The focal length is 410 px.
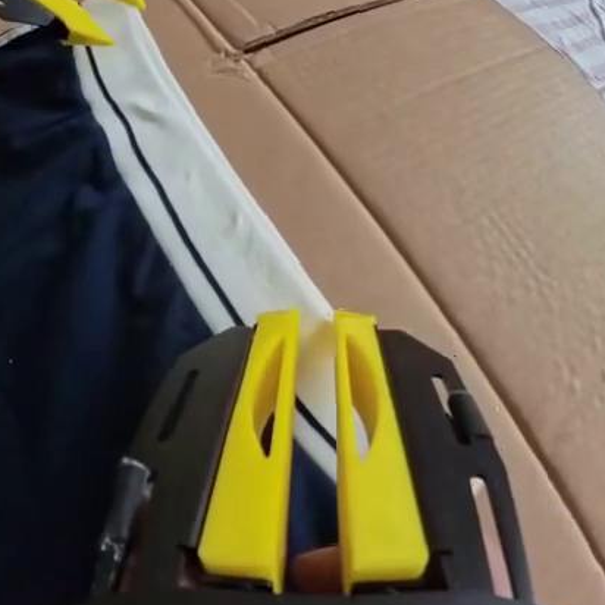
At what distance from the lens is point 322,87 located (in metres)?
0.269

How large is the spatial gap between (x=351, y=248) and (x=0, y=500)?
24.0cm

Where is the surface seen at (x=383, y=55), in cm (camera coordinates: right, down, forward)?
(6.1, -19.1, 28.2)

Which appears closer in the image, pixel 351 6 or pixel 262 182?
pixel 262 182

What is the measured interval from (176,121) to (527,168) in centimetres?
23.3

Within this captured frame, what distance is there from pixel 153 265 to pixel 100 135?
0.103 m

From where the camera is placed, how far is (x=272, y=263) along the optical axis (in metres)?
0.209

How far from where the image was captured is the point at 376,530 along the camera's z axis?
2.47 inches

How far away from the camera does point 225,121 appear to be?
10.07 inches

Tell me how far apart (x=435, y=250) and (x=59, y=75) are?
0.290 meters

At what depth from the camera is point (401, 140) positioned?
0.834ft

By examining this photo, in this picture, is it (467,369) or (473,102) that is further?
(473,102)

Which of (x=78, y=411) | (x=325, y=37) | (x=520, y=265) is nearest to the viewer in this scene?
(x=78, y=411)

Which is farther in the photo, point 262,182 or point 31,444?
point 262,182

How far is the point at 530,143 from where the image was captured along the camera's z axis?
256mm

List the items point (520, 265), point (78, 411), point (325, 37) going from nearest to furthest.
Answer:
point (78, 411) < point (520, 265) < point (325, 37)

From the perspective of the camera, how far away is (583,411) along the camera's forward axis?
0.197 meters

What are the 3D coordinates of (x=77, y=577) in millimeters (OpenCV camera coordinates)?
(-115, 137, 161)

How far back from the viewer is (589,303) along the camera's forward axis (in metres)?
0.218

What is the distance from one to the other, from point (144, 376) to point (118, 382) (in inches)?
0.57

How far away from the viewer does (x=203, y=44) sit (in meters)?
0.284

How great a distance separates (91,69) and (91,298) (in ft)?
0.606

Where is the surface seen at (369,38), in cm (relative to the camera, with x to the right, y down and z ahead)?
(5.1, -21.0, 28.9)
